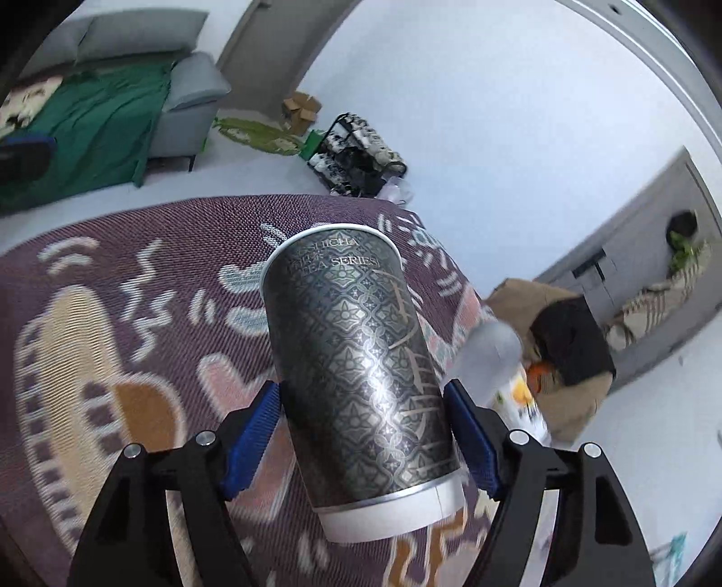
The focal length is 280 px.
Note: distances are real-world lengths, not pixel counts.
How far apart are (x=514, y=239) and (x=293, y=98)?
216.0 cm

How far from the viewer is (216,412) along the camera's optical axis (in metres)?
0.165

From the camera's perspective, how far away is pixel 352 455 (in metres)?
0.084

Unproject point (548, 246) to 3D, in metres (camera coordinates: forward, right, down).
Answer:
(1.243, 1.037, -0.346)

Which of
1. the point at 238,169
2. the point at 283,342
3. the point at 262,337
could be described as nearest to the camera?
the point at 283,342

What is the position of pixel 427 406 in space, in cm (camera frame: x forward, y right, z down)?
(9.5, 2.4, 3.5)

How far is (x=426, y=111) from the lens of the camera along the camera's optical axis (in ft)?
4.649

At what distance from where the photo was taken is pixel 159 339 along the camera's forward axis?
164mm

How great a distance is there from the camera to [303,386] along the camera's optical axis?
0.101 m

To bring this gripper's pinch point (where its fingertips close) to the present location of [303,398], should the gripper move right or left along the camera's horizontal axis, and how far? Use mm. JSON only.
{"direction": "left", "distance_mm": 23}

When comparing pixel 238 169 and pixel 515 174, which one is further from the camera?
pixel 238 169

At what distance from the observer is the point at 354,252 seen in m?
0.123

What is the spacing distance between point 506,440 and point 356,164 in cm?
187.8

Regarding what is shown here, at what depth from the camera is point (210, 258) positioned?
0.709ft

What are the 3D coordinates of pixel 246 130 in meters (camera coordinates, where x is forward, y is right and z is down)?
(1.711, -0.890, -1.401)

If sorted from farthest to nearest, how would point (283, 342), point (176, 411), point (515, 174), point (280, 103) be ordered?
1. point (280, 103)
2. point (515, 174)
3. point (176, 411)
4. point (283, 342)

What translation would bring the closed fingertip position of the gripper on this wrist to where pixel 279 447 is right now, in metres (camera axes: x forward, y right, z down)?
(0.048, -0.059, 0.063)

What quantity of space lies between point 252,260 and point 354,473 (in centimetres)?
21.8

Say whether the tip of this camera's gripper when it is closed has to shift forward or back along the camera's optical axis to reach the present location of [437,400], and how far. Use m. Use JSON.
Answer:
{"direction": "back", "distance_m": 0.029}

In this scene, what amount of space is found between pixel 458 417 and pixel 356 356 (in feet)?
0.146

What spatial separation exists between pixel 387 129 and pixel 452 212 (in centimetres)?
76.3

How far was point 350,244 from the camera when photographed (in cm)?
12.6

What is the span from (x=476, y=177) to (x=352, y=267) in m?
1.629

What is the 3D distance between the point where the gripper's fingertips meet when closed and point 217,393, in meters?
0.114

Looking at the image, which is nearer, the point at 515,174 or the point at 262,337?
the point at 262,337

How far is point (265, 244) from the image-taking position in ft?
0.855

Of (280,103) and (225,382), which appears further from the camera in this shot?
(280,103)
